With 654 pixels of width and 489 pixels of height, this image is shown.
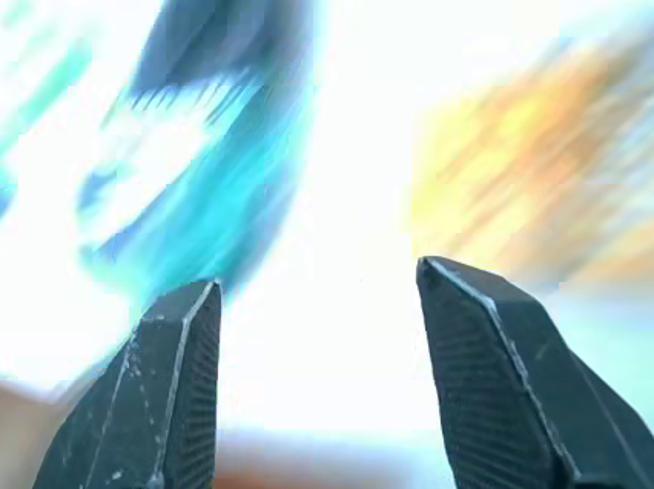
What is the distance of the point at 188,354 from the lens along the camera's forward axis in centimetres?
7.5

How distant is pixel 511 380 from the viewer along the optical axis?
7.1cm

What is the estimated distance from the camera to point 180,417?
67 millimetres

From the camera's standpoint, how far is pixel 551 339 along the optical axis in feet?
0.249

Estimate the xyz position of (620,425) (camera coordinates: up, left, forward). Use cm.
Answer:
(-1.9, -3.1, 6.7)

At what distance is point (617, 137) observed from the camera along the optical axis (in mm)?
370

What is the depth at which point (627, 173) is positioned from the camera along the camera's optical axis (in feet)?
1.158

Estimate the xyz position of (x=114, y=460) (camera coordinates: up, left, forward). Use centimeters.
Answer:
(-2.3, 2.2, 6.0)

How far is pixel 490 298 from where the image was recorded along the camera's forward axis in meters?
0.082

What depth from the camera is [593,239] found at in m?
0.338

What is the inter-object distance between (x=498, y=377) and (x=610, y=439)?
14 mm

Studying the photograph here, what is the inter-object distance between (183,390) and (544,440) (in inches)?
1.58

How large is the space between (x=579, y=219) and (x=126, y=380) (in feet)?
1.058

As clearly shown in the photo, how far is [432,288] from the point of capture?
10.3 centimetres

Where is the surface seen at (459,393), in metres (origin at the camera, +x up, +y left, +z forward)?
(-0.021, -0.019, 0.088)
